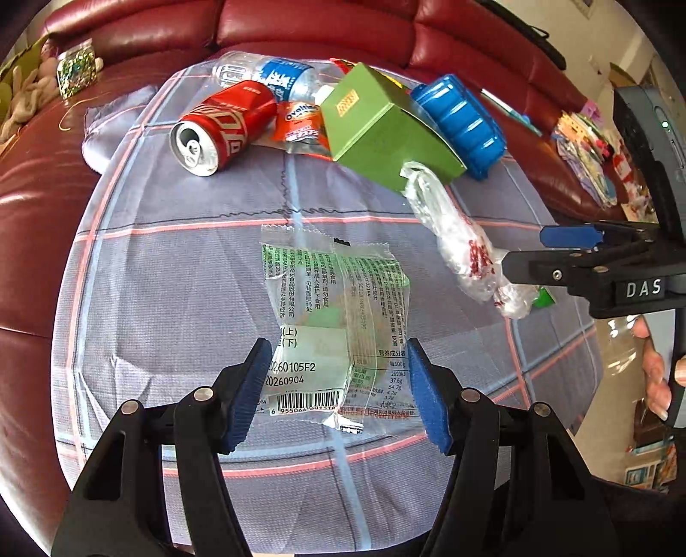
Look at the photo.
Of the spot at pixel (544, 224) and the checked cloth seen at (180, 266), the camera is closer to the checked cloth seen at (180, 266).
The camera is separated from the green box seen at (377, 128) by 14.9 cm.
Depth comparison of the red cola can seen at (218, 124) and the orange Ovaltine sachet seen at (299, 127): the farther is the orange Ovaltine sachet.
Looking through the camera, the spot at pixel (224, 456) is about 10.9 cm away.
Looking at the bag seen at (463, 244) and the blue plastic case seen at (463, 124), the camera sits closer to the bag.
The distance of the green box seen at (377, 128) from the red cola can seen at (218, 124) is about 11.4 cm.
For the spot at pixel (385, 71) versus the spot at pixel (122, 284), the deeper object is the spot at pixel (385, 71).
